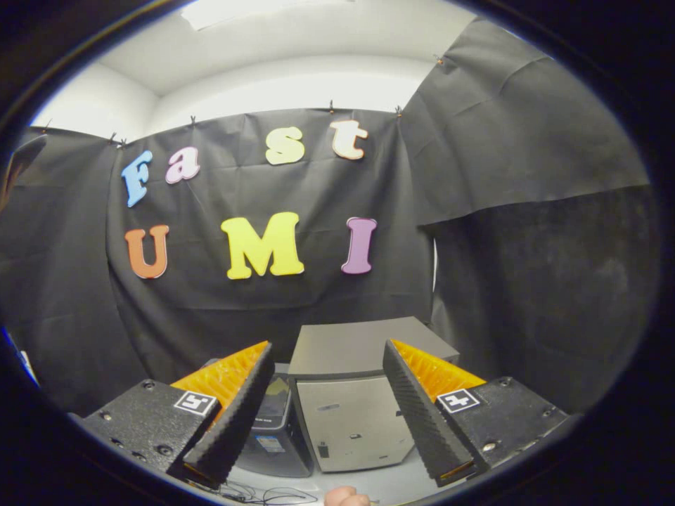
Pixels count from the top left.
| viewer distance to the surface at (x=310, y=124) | 957 millimeters |
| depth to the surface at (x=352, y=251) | 1003 millimeters |
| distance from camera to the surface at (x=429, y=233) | 985 millimeters |
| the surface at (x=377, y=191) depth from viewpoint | 1002 millimeters |
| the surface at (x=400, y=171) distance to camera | 1010 millimeters |
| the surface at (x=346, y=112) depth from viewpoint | 977 millimeters |
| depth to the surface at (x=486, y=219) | 598 millimeters |
